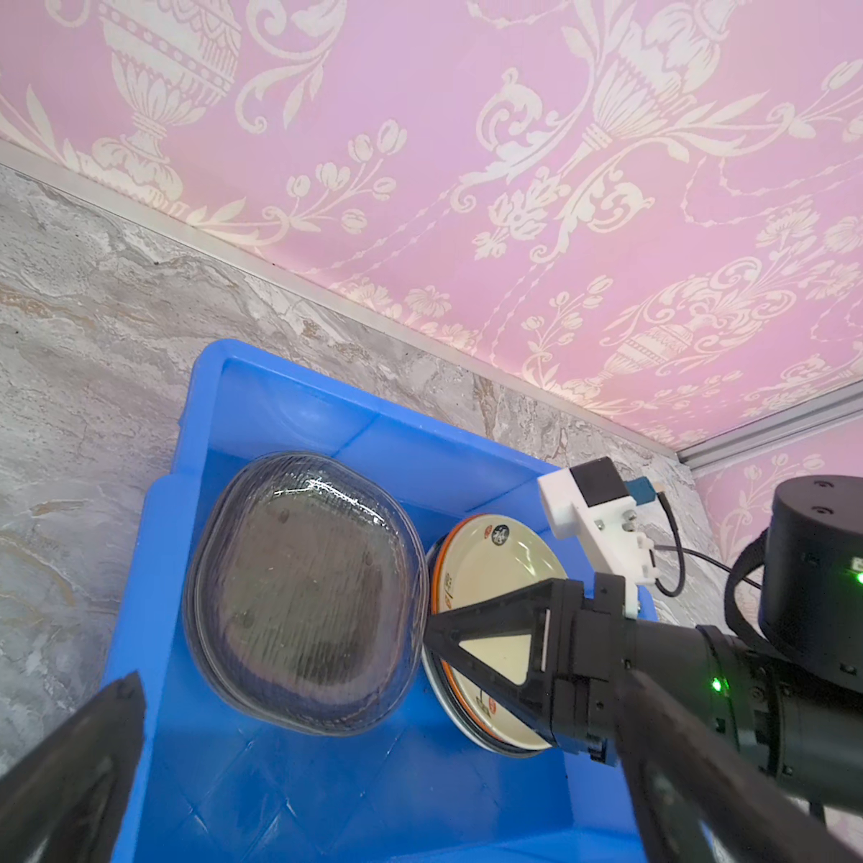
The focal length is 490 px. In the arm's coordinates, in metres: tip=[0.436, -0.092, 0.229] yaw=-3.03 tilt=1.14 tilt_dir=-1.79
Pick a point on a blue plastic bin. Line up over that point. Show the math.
Blue plastic bin: pixel (247, 789)
Spot straight below the gripper: (133, 731)
Offset right in the picture ≈ 0.063 m
Offset up in the picture ≈ -0.024 m
Picture right, in the arm's axes = (cos(yaw), sin(yaw)) = (cos(-3.03), sin(-3.03)) = (-0.994, -0.111)
Picture up, in the arm's axes = (-sin(yaw), cos(yaw)) = (0.111, -0.994)
Move = offset right · picture right + offset up · picture up = 0.063 · (-0.994, -0.111) + (-0.024) · (0.111, -0.994) = (-0.065, 0.017) m
Goal = tip + move = (0.436, -0.092) + (-0.065, 0.017) = (0.371, -0.075) m
Length of the move = √((-0.065)² + 0.017²) = 0.067 m
Lined up before moving (within 0.02 m)? 0.067 ≥ 0.02, so no
